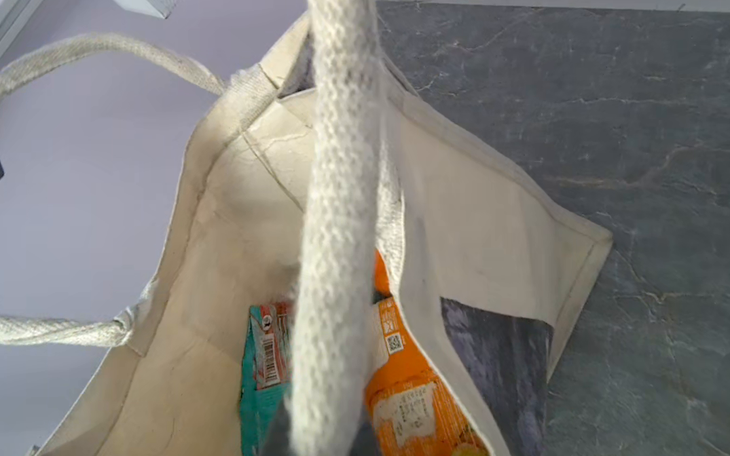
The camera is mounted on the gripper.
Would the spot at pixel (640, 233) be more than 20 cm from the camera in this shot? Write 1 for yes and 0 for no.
1
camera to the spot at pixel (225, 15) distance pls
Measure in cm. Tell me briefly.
Roughly 65.3 cm.
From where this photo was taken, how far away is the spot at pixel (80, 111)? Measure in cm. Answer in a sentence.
The camera is 56.6 cm from the spot at pixel (80, 111).
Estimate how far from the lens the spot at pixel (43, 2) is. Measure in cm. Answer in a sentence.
I'd say 48.8 cm.
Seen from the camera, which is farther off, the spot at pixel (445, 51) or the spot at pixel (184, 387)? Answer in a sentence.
The spot at pixel (445, 51), it's more distant.
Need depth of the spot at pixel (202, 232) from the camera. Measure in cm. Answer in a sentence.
It's about 31.3 cm away.
